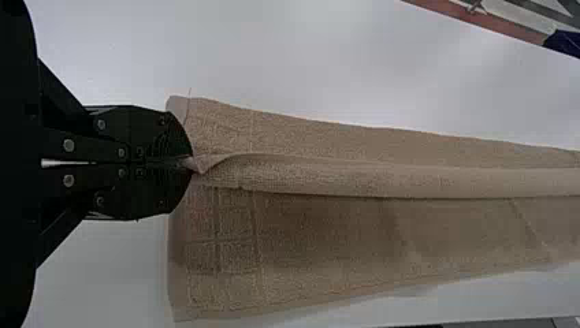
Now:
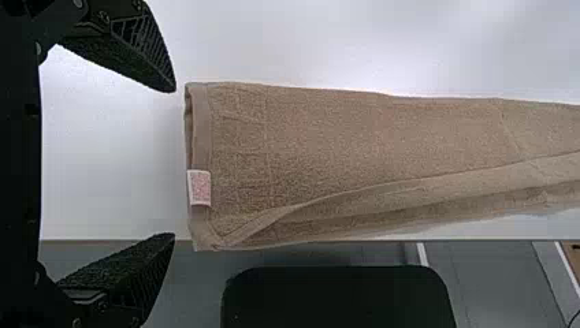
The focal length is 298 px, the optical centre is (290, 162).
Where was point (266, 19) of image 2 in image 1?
[277, 83]
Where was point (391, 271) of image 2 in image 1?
out of view
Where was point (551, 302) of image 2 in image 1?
out of view
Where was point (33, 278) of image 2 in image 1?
on the gripper
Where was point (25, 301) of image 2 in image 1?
on the gripper
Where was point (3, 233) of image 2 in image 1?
on the gripper
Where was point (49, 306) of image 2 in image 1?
on the gripper
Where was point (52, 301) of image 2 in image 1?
on the gripper
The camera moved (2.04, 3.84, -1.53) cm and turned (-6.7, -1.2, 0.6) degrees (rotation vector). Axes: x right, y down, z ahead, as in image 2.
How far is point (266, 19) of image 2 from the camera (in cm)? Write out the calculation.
Same point in image 1: (277, 83)
Lens distortion: small
Corrected for the turn = (277, 83) rotated by (6.7, 1.2, -0.6) degrees = (282, 45)
Parallax in y = 45 - 19 = 26 px
Pixels from centre = 45 - 162 = -117 px
Depth = (focal length * move down - pixels from centre * move ahead) / parallax = (298 * 3.84 - (-117) * (-1.53)) / 26 = (1144.32 - 179.01) / 26 = 965.31 / 26 = 37.1 cm
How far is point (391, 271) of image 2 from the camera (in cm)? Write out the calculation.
Same point in image 1: out of view, so can't triangulate
Estimated depth ~ 77.5 cm
